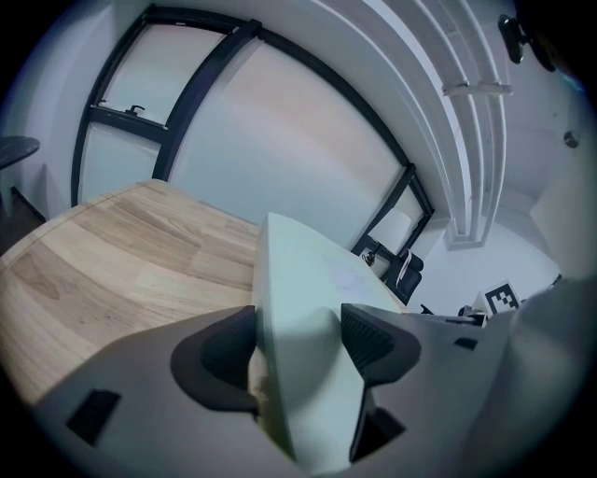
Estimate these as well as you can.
Query: How far from the camera would you say the surface at [181, 156] is?
(a) 289 millimeters
(b) 135 millimeters
(c) 1323 millimeters
(d) 618 millimeters
Result: (d) 618 millimeters
Query: How far from the camera would you say the surface at [239, 162] is?
(a) 746 millimeters
(b) 366 millimeters
Result: (a) 746 millimeters
Query: How far from the camera would you say the surface at [175, 245] is?
(a) 415 millimeters
(b) 234 millimeters
(c) 131 millimeters
(d) 74 millimeters
Result: (b) 234 millimeters
Query: How far from the camera would you say the surface at [291, 331] is?
(a) 38 millimeters
(b) 76 millimeters
(c) 108 millimeters
(d) 54 millimeters
Result: (b) 76 millimeters
Query: How far from the camera would you say the surface at [210, 284] is?
(a) 456 millimeters
(b) 218 millimeters
Result: (b) 218 millimeters
